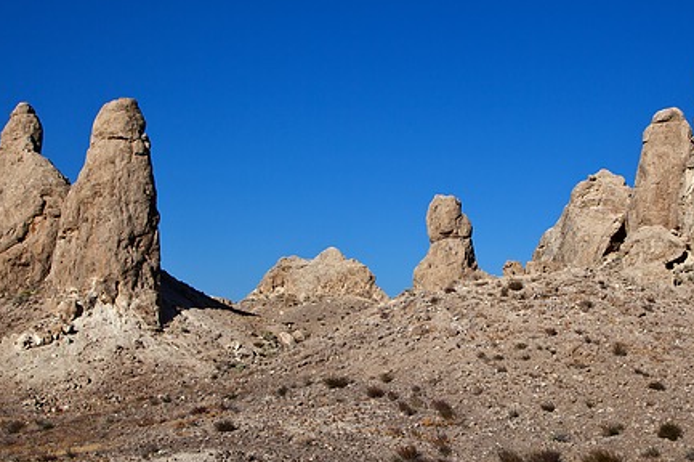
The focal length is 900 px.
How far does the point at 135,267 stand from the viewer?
160ft

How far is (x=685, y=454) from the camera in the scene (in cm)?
2388

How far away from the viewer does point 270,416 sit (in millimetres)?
29688

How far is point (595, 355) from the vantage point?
105 feet

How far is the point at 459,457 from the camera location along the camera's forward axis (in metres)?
25.0

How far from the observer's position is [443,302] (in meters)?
38.4

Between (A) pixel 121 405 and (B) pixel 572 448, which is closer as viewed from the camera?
(B) pixel 572 448

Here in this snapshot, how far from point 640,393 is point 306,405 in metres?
11.1

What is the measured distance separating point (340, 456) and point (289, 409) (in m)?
5.96

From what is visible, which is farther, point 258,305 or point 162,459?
point 258,305

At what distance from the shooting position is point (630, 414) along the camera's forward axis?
27.6m

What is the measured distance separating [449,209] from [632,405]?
106 ft

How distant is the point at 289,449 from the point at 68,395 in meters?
20.8

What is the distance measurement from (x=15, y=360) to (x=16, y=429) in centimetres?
980

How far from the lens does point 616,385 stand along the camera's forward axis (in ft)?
97.1

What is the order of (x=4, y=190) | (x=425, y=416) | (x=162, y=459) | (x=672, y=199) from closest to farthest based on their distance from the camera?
(x=162, y=459) → (x=425, y=416) → (x=672, y=199) → (x=4, y=190)

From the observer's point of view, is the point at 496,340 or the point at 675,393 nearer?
the point at 675,393

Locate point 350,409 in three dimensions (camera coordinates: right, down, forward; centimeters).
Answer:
(12, 576, 2903)

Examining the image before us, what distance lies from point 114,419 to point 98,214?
16.6m

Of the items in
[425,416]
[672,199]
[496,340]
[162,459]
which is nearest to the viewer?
[162,459]

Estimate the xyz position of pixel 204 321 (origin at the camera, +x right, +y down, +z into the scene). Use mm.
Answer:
(-7803, 5044, 51079)

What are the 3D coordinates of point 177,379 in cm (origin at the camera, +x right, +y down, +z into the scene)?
(-803, 711, 4416)

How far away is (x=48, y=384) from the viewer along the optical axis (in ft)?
144
